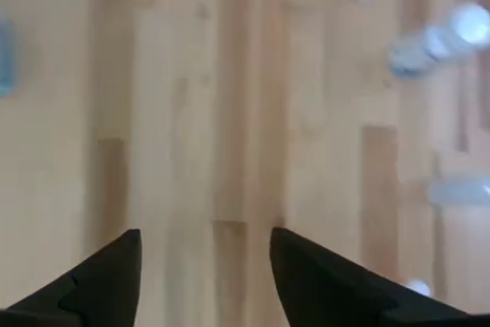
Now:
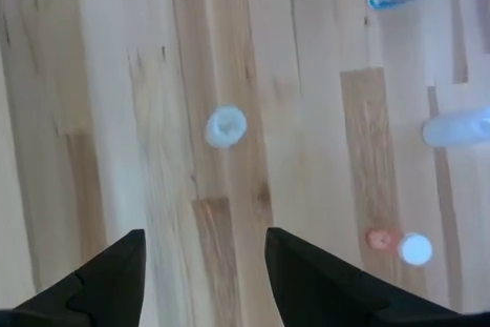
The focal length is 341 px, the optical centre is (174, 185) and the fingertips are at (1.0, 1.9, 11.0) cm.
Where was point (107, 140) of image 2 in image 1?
[141, 152]
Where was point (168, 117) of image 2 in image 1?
[202, 140]
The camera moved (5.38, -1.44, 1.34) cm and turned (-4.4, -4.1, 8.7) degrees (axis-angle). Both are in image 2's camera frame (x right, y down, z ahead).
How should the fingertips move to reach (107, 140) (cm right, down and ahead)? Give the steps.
Same point in image 1: (141, 152)
Lens distortion: small
Corrected for the turn = (141, 152) rotated by (4.4, 4.1, -8.7) degrees = (159, 129)
Disparity in x = 159 - 107 = 52 px
Pixels from centre = 159 - 174 = -15 px
Depth = (focal length * move right - pixels from centre * move ahead) / disparity = (341 * 5.38 - (-15) * 1.34) / 52 = (1834.58 - (-20.1)) / 52 = 1854.68 / 52 = 35.7 cm
Right of the camera = (x - centre x) * depth / focal length = (107 - 174) * 35.7 / 341 = -7.0 cm
Down from the camera = (y - centre y) * depth / focal length = (140 - 185) * 35.7 / 341 = -4.7 cm
Offset = (right, down, depth) - fingertips = (-7.0, -4.7, 35.7) - (1.0, 1.9, 11.0) = (-8.0, -6.6, 24.7) cm
Is that point where the fingertips would close? no
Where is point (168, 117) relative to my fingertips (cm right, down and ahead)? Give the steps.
Same point in image 1: (202, 140)
Lens distortion: small
Corrected for the turn = (202, 140) rotated by (4.4, 4.1, -8.7) degrees = (218, 107)
Disparity in x = 218 - 168 = 50 px
Pixels from centre = 218 - 174 = 44 px
Depth = (focal length * move right - pixels from centre * move ahead) / disparity = (341 * 5.38 - 44 * 1.34) / 50 = (1834.58 - 58.96) / 50 = 1775.62 / 50 = 35.5 cm
Right of the camera = (x - centre x) * depth / focal length = (168 - 174) * 35.5 / 341 = -0.6 cm
Down from the camera = (y - centre y) * depth / focal length = (117 - 185) * 35.5 / 341 = -7.1 cm
Offset = (right, down, depth) - fingertips = (-0.6, -7.1, 35.5) - (1.0, 1.9, 11.0) = (-1.6, -9.0, 24.5) cm
Is that point where the fingertips would close? no
